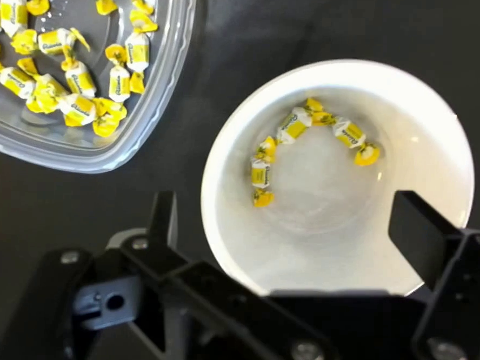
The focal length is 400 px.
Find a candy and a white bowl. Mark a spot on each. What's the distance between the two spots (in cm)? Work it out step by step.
Candy: pixel (38, 8), depth ≈ 28.4 cm
White bowl: pixel (309, 242), depth ≈ 30.2 cm
Offset across the image ≈ 26.2 cm
Depth offset = 30.2 - 28.4 = 1.8 cm
Straight-line distance = √(offset across the image² + depth offset²) = √(26.2² + 1.8²) = 26.3 cm
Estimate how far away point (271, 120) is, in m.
0.290
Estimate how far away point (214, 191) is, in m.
0.239
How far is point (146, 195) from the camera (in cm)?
32.7
